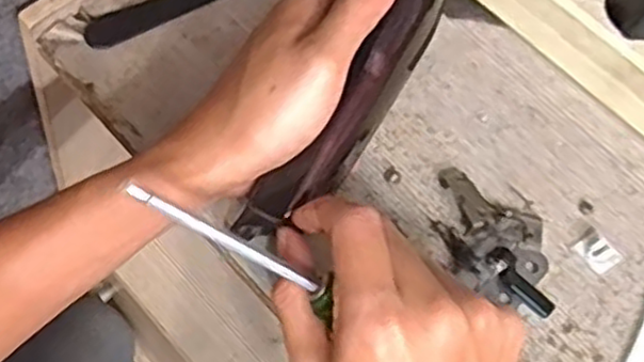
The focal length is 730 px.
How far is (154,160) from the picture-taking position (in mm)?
348

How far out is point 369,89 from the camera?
14.67 inches

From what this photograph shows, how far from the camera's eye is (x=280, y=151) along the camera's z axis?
1.156 ft

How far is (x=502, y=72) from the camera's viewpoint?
474mm

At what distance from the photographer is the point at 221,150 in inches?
13.67

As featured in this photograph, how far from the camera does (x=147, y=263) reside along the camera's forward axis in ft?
2.134

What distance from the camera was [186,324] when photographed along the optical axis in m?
0.638

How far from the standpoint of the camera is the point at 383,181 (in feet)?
1.401

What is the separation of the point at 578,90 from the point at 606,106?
1.7 centimetres

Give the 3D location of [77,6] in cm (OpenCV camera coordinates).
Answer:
(-14.6, -10.4, 43.1)

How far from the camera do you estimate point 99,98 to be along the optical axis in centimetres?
41.6

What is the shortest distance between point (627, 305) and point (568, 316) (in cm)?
3.2

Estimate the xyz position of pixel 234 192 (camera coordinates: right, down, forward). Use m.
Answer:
(-0.047, 0.006, 0.381)

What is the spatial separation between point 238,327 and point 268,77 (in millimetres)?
350

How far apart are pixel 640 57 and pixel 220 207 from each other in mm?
234

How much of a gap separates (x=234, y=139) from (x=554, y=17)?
0.212 meters

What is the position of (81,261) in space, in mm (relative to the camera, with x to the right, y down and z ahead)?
(-122, 40, 355)
